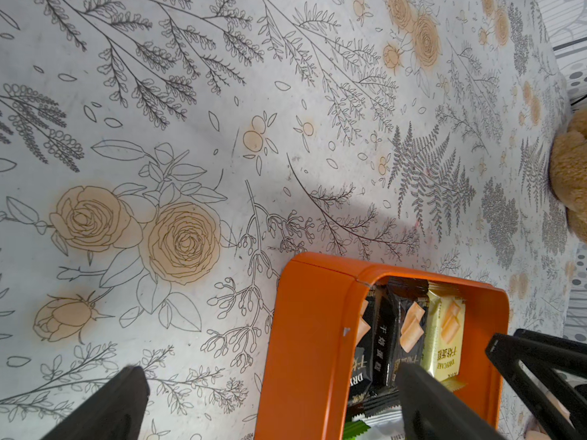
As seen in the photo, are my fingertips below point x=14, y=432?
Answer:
No
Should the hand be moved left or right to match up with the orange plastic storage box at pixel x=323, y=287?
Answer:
Right
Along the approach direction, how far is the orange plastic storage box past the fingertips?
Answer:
4.9 cm
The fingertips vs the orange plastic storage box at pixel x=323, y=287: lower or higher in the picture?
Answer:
Lower
